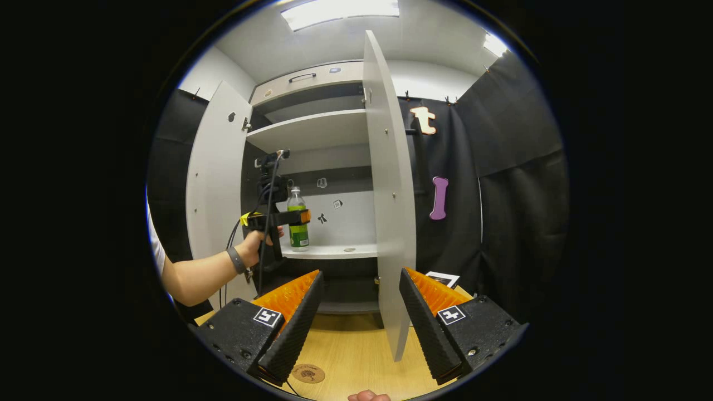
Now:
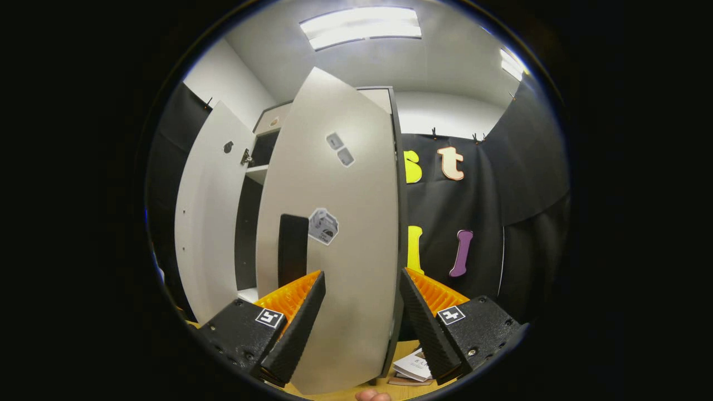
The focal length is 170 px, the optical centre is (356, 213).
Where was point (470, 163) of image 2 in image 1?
[442, 121]
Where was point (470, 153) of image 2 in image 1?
[442, 112]
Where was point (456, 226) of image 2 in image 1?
[431, 174]
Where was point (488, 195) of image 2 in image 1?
[461, 149]
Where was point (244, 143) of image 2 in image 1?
[243, 113]
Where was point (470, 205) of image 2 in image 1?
[444, 157]
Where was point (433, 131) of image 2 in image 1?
[406, 94]
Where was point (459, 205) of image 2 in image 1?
[433, 156]
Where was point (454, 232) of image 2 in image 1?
[430, 178]
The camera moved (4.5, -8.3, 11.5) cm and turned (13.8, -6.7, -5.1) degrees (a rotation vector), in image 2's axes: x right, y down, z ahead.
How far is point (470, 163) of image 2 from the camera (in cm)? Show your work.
Match in image 1: (442, 121)
Lens distortion: too large to triangulate
Depth by eye ≈ 77.9 cm
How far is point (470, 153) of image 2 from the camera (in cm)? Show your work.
Match in image 1: (442, 112)
Lens distortion: too large to triangulate
Depth by eye ≈ 78.9 cm
